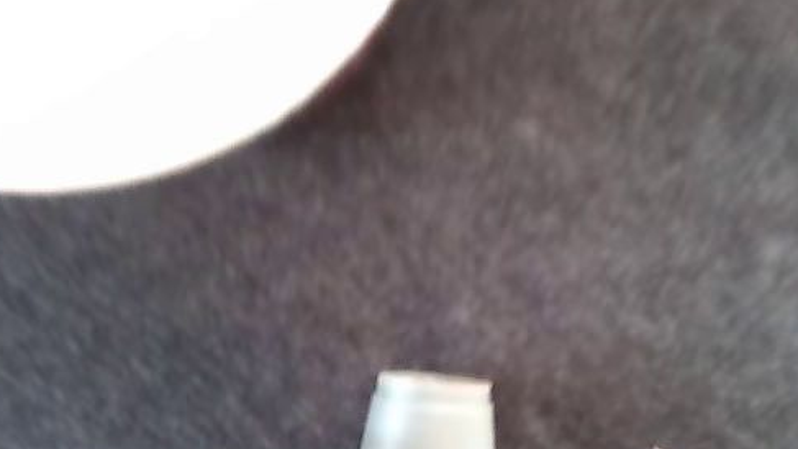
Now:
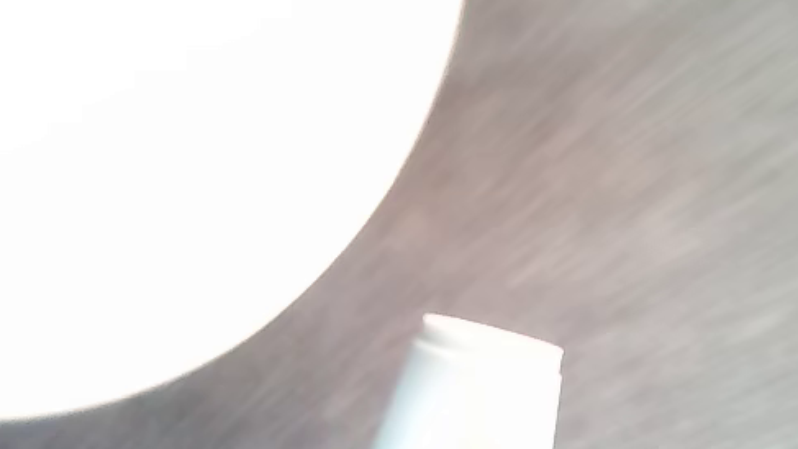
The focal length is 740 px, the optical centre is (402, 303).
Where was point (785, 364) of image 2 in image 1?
out of view
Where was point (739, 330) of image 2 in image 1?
out of view
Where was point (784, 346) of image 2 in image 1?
out of view
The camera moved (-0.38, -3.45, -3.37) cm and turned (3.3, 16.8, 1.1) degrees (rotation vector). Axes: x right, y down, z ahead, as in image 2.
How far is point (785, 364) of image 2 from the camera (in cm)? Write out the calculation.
In image 1: out of view, so can't triangulate
Depth by eye ≈ 22.9 cm
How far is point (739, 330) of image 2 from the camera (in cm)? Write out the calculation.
In image 1: out of view, so can't triangulate
Depth by eye ≈ 22.1 cm
